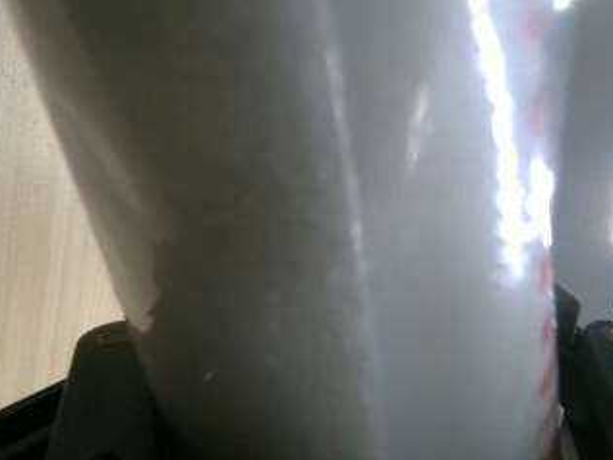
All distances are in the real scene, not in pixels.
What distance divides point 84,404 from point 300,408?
1.31 inches

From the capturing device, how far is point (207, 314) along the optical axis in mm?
55

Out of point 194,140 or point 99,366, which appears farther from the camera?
point 99,366

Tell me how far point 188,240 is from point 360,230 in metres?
0.022

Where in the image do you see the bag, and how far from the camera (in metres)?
(329, 238), 0.052 metres

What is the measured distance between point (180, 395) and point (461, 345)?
41 mm

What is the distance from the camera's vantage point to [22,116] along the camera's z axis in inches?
7.52

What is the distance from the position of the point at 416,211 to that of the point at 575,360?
45 millimetres

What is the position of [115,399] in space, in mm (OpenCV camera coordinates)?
(-29, 26, 64)

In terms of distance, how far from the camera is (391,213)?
5.2 centimetres

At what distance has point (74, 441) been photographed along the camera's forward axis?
56 millimetres

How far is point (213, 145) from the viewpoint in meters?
0.049

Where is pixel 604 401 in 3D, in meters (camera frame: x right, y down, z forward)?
(0.044, 0.025, 0.062)

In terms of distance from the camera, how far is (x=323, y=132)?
0.049 m

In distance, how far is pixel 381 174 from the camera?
51mm

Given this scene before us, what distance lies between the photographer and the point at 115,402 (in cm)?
6.3
